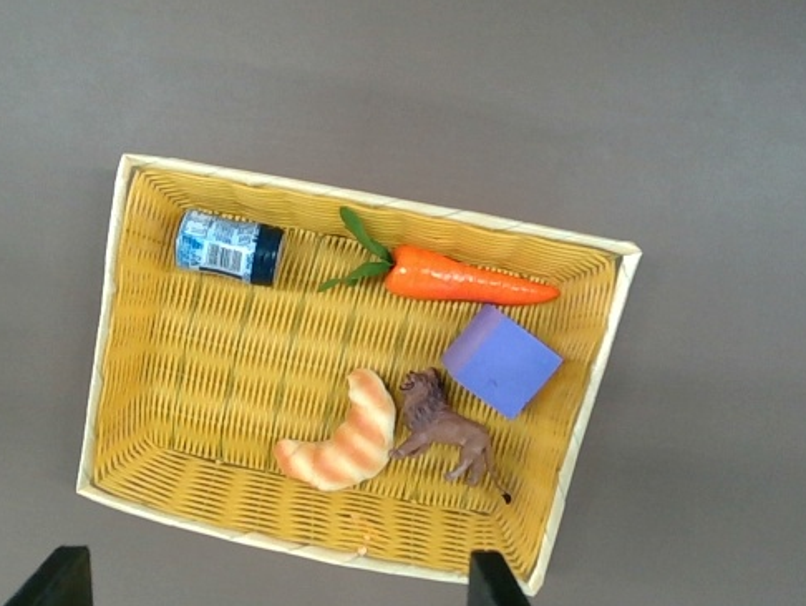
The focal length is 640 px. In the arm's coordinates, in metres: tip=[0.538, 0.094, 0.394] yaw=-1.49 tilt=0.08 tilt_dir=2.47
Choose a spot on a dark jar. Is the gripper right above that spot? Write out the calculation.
Dark jar: at (229, 248)
Going straight down, the gripper lands at: (332, 335)
Gap right in the picture ≈ -0.066 m
Gap up in the picture ≈ 0.069 m
Picture right, in the arm's axes = (cos(yaw), sin(yaw)) = (cos(-1.49), sin(-1.49)) = (0.081, -0.997)
Picture up, in the arm's axes = (-sin(yaw), cos(yaw)) = (0.997, 0.081)
Move = gap right · picture right + gap up · picture up = -0.066 · (0.081, -0.997) + 0.069 · (0.997, 0.081) = (0.063, 0.071) m
Goal = tip + move = (0.538, 0.094) + (0.063, 0.071) = (0.601, 0.165) m
Length of the move = √(0.063² + 0.071²) = 0.095 m
Lined up (within 0.02 m)? 0.095 ≥ 0.02, so no
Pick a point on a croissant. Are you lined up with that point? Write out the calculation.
Croissant: at (342, 437)
Going straight down, the gripper lands at: (332, 335)
Gap right in the picture ≈ 0.007 m
Gap up in the picture ≈ -0.070 m
Picture right, in the arm's axes = (cos(yaw), sin(yaw)) = (cos(-1.49), sin(-1.49)) = (0.081, -0.997)
Picture up, in the arm's axes = (-sin(yaw), cos(yaw)) = (0.997, 0.081)
Move = gap right · picture right + gap up · picture up = 0.007 · (0.081, -0.997) + (-0.070) · (0.997, 0.081) = (-0.069, -0.013) m
Goal = tip + move = (0.538, 0.094) + (-0.069, -0.013) = (0.469, 0.081) m
Length of the move = √((-0.069)² + (-0.013)²) = 0.070 m
Lined up (within 0.02 m)? 0.070 ≥ 0.02, so no
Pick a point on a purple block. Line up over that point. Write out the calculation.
Purple block: at (503, 361)
Going straight down, the gripper lands at: (332, 335)
Gap right in the picture ≈ 0.119 m
Gap up in the picture ≈ -0.010 m
Picture right, in the arm's axes = (cos(yaw), sin(yaw)) = (cos(-1.49), sin(-1.49)) = (0.081, -0.997)
Picture up, in the arm's axes = (-sin(yaw), cos(yaw)) = (0.997, 0.081)
Move = gap right · picture right + gap up · picture up = 0.119 · (0.081, -0.997) + (-0.010) · (0.997, 0.081) = (0.000, -0.119) m
Goal = tip + move = (0.538, 0.094) + (0.000, -0.119) = (0.538, -0.025) m
Length of the move = √(0.000² + (-0.119)²) = 0.119 m
Lined up before the move (within 0.02 m)? 0.119 ≥ 0.02, so no
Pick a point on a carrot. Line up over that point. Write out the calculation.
Carrot: at (465, 279)
Going straight down, the gripper lands at: (332, 335)
Gap right in the picture ≈ 0.095 m
Gap up in the picture ≈ 0.043 m
Picture right, in the arm's axes = (cos(yaw), sin(yaw)) = (cos(-1.49), sin(-1.49)) = (0.081, -0.997)
Picture up, in the arm's axes = (-sin(yaw), cos(yaw)) = (0.997, 0.081)
Move = gap right · picture right + gap up · picture up = 0.095 · (0.081, -0.997) + 0.043 · (0.997, 0.081) = (0.051, -0.091) m
Goal = tip + move = (0.538, 0.094) + (0.051, -0.091) = (0.589, 0.003) m
Length of the move = √(0.051² + (-0.091)²) = 0.104 m
Lined up before the move (within 0.02 m)? 0.104 ≥ 0.02, so no
